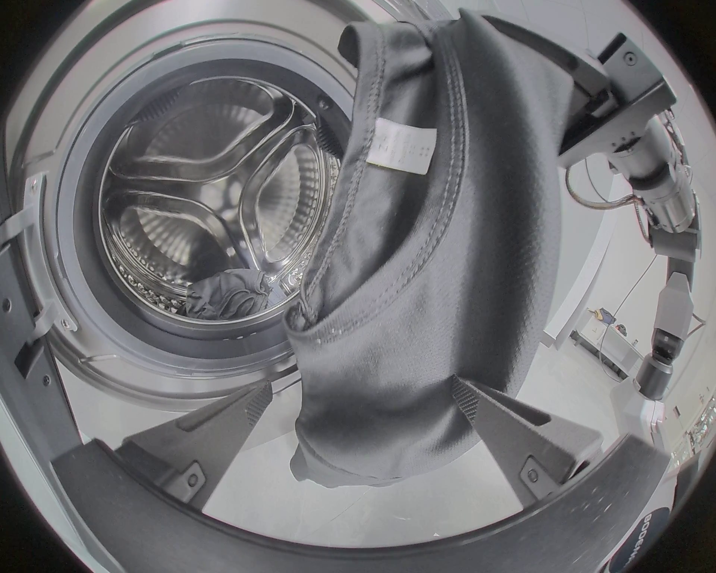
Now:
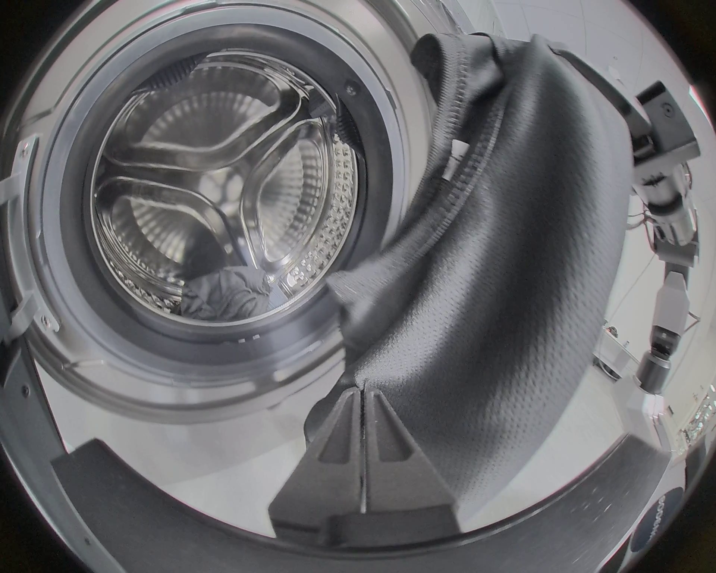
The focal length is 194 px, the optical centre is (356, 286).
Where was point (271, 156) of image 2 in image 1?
[266, 164]
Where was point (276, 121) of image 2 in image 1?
[272, 128]
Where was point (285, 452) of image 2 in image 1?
[282, 444]
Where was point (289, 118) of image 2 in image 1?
[283, 124]
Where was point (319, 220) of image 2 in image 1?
[317, 221]
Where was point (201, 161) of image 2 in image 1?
[201, 172]
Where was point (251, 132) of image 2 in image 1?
[247, 141]
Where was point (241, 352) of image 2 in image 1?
[241, 347]
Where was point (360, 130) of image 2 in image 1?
[341, 139]
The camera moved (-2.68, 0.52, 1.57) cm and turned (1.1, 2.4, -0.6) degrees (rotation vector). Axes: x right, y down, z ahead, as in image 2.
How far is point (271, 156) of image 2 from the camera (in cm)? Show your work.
In image 1: (266, 164)
Lens distortion: too large to triangulate
Depth ≈ 32.7 cm
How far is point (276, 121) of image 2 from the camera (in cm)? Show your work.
In image 1: (272, 128)
Lens distortion: too large to triangulate
Depth ≈ 29.4 cm
